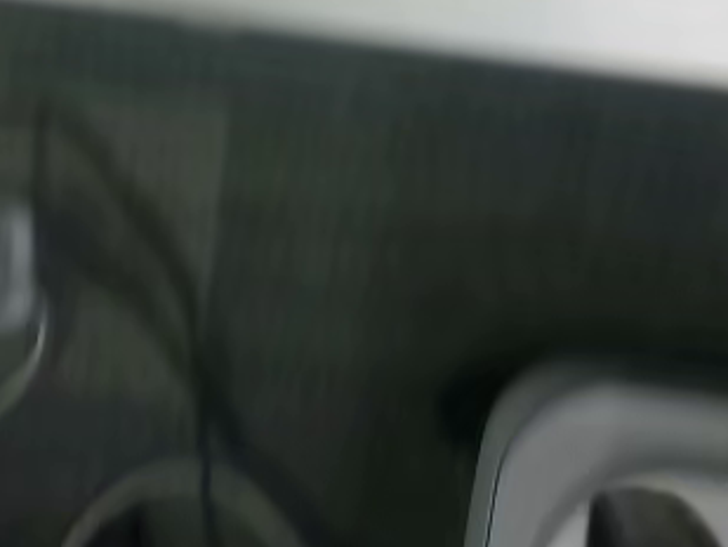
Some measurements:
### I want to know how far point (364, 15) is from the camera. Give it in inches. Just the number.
16.7

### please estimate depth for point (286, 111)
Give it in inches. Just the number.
42.7

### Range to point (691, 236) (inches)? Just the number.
43.0

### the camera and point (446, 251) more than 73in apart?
No.

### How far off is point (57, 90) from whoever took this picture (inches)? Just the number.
43.0

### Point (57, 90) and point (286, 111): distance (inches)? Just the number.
7.0

